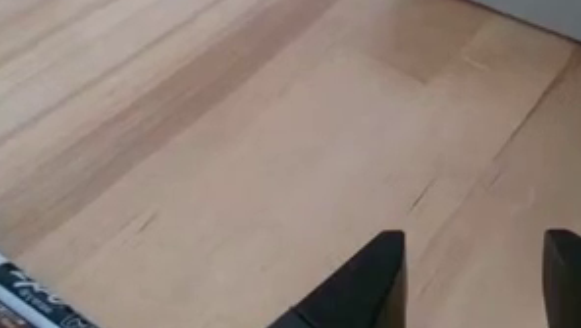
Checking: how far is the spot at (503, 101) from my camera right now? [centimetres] Along the camera's viewing axis, the spot at (503, 101) is 27.8 centimeters out.
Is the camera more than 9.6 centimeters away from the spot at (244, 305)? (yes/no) Yes
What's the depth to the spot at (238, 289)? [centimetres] From where the picture was taken, the spot at (238, 289) is about 22.6 centimeters away.
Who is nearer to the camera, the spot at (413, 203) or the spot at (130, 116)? Of the spot at (413, 203) and the spot at (130, 116), nearest the camera position is the spot at (413, 203).
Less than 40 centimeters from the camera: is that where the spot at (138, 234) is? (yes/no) Yes
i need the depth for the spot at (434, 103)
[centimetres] The camera is separated from the spot at (434, 103) by 28.0 centimeters.
